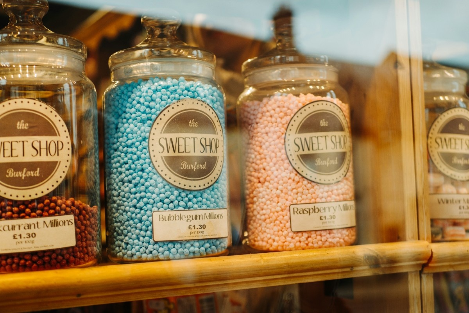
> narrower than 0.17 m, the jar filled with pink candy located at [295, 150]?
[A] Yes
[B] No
[A] Yes
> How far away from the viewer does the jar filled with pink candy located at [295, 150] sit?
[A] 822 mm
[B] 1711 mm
[A] 822 mm
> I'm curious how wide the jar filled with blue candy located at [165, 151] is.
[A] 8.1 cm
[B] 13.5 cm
[B] 13.5 cm
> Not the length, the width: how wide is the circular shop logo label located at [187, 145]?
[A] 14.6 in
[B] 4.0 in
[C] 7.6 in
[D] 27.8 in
[B] 4.0 in
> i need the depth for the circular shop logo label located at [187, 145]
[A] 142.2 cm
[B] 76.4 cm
[B] 76.4 cm
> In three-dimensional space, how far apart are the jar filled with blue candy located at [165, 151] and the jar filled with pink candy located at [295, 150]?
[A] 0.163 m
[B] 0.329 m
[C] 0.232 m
[A] 0.163 m
